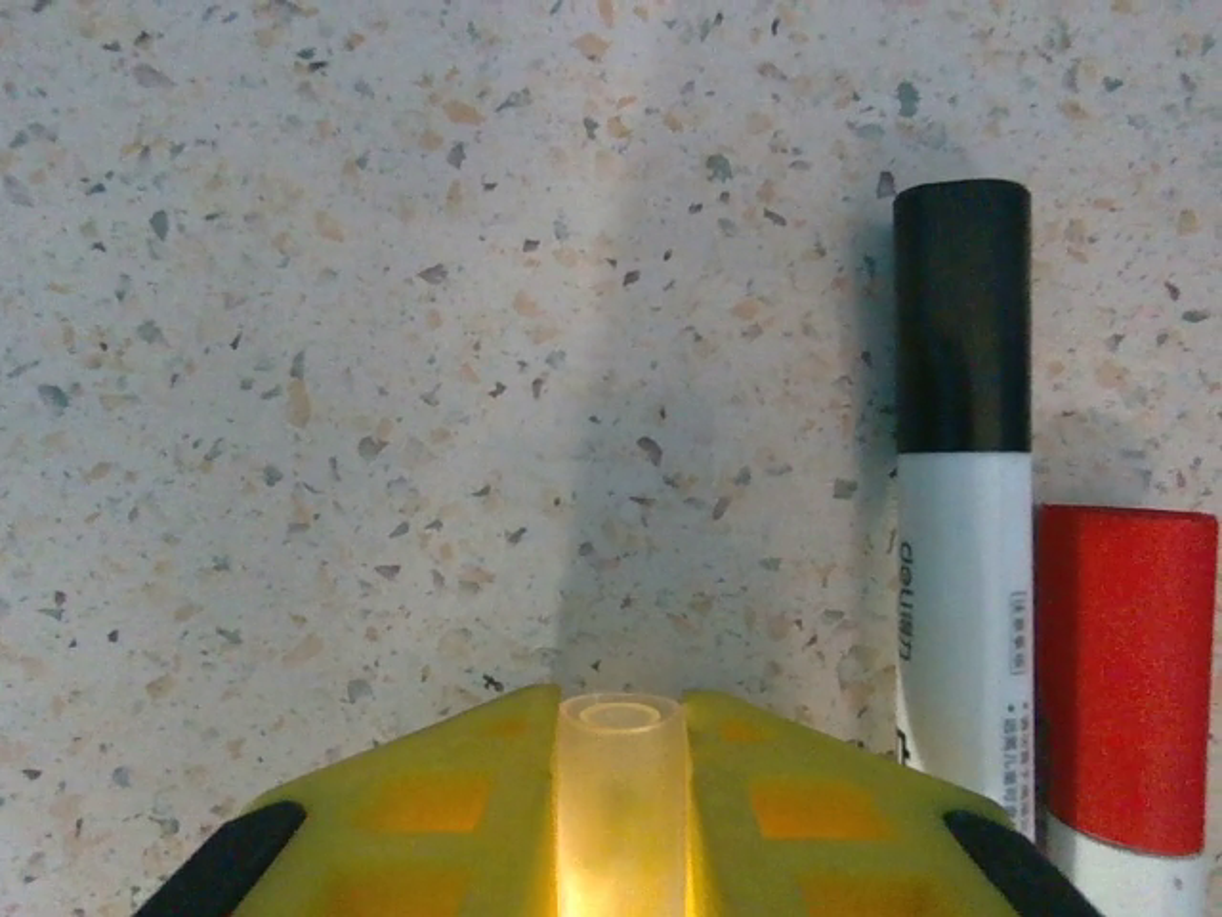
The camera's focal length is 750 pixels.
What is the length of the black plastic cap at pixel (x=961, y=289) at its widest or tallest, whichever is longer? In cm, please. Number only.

3

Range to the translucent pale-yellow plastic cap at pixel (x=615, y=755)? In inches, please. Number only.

3

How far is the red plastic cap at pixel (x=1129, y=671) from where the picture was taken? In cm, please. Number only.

8

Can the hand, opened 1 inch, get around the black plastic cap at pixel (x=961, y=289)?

Yes.

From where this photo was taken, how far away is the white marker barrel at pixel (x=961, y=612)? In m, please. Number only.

0.08

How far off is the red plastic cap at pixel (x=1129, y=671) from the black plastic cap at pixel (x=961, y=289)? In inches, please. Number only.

2

